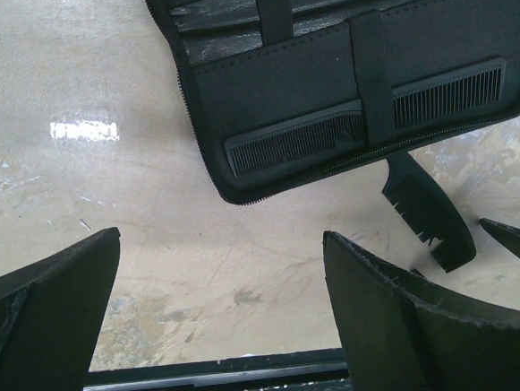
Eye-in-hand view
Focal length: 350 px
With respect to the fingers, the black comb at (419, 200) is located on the right.
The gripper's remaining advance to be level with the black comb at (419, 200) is 3 in.
